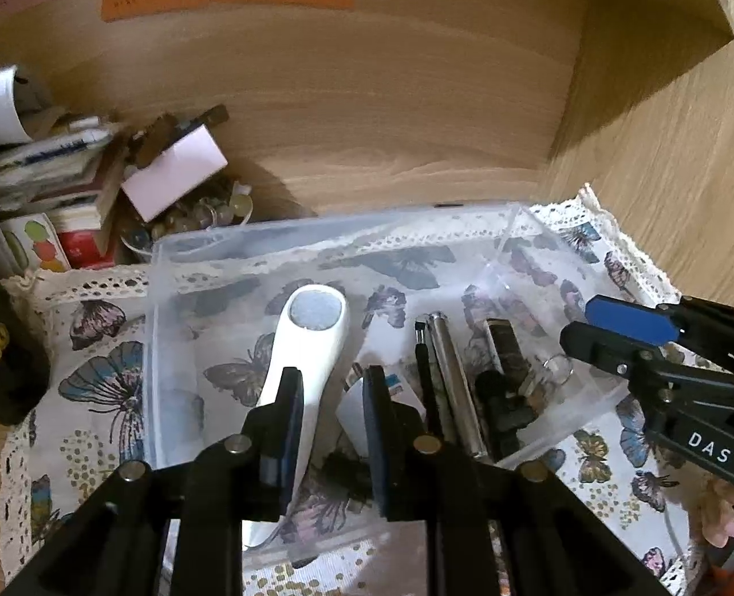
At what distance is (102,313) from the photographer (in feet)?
0.604

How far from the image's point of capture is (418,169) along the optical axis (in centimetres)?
37.3

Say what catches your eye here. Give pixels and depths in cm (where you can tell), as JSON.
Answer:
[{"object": "clear plastic bin", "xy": [198, 246]}, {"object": "butterfly-print cloth", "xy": [101, 377], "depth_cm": 16.2}, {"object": "silver cylinder", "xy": [450, 366], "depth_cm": 21.0}, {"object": "dark lighter", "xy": [505, 343], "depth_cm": 23.2}]

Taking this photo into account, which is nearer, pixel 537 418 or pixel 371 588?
pixel 371 588

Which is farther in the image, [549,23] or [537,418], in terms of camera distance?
[549,23]

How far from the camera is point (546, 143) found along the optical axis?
0.415 metres

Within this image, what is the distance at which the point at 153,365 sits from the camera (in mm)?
111

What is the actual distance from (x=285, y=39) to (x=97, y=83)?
0.160 metres

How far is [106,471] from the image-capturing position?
5.15 inches

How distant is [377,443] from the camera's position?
0.086 metres

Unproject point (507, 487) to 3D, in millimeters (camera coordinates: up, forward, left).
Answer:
(-46, 72, -35)

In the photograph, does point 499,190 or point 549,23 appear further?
point 499,190

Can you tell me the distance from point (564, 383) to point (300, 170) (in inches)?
11.57

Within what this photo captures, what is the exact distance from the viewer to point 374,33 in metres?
0.248

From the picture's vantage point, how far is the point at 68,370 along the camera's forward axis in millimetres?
158

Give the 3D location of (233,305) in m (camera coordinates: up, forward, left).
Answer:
(-0.005, 0.231, 0.092)

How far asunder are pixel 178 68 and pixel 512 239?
303 millimetres

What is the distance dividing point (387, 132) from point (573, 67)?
29.7 cm
